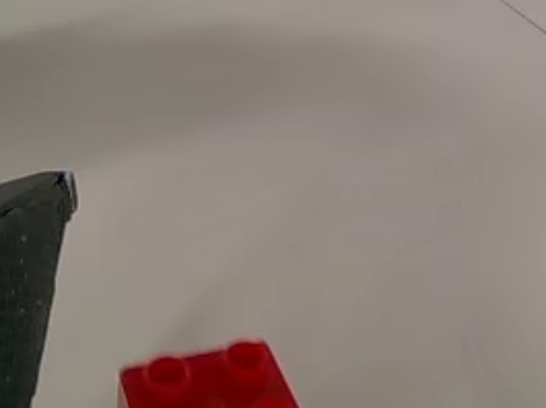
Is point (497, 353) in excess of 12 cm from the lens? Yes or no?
yes
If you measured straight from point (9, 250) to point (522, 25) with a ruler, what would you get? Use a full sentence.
Between point (9, 250) and point (522, 25), the distance is 41.5 cm.
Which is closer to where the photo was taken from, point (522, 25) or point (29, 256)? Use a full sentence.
Between point (522, 25) and point (29, 256), the one more in the foreground is point (29, 256).
